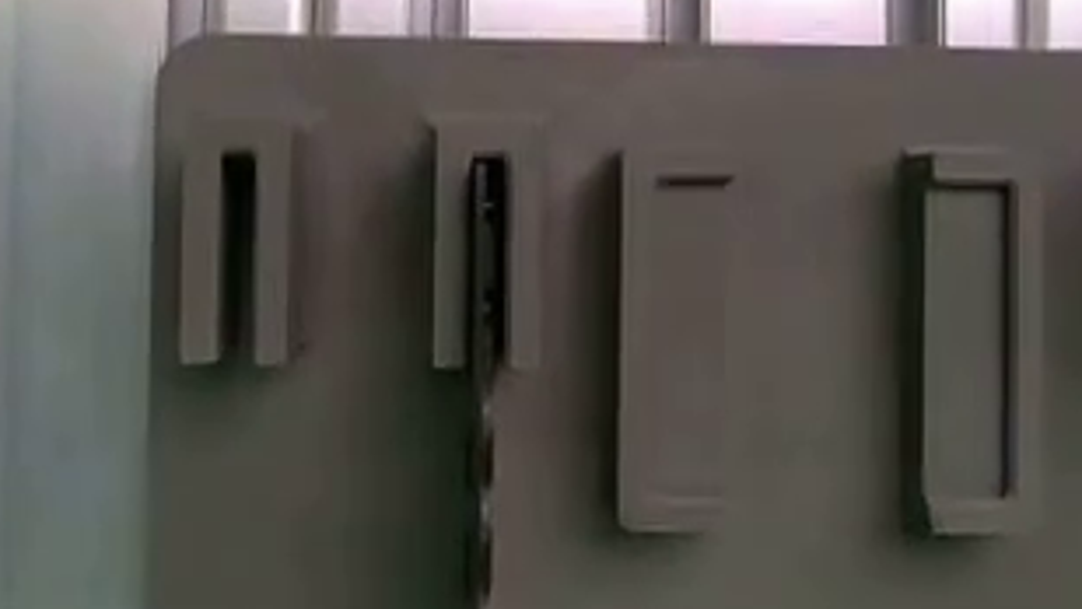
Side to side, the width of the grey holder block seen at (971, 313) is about 2 centimetres.
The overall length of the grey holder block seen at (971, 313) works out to 6 centimetres.
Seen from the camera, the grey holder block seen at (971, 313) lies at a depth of 21 centimetres.
